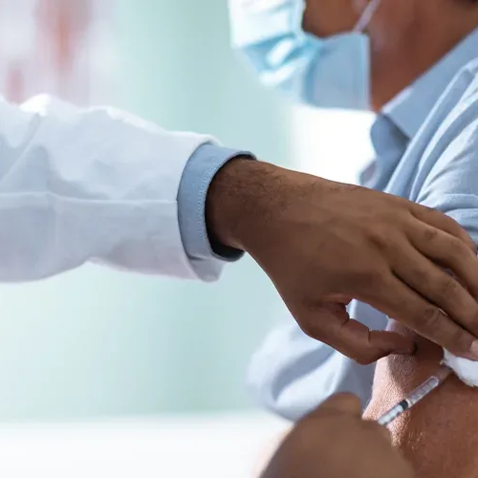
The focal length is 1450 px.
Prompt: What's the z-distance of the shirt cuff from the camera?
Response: 1.21 metres

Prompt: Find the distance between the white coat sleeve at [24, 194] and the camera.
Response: 1.24 metres

